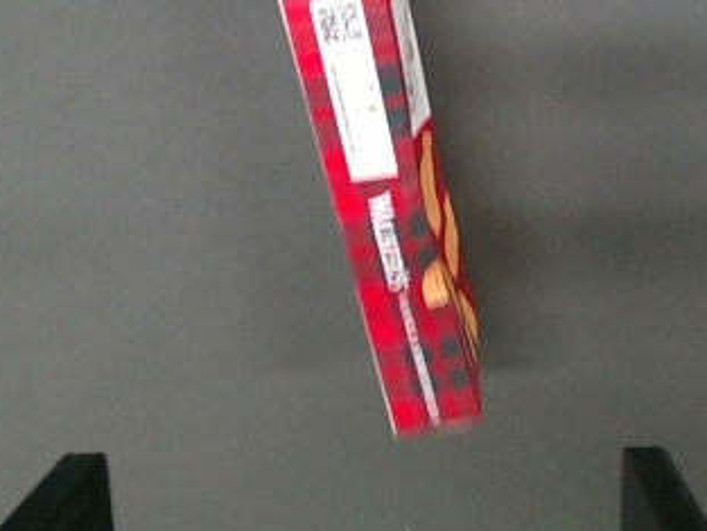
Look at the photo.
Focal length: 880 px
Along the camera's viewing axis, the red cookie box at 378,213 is 14.8 inches out.
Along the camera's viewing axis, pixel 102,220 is 19.7 inches out.
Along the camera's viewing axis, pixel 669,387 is 19.7 inches out.
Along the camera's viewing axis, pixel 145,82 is 18.0 inches out.
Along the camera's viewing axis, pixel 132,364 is 21.4 inches out.
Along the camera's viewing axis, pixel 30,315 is 21.1 inches out.
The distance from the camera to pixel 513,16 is 16.3 inches.
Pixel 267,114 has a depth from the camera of 18.0 inches.
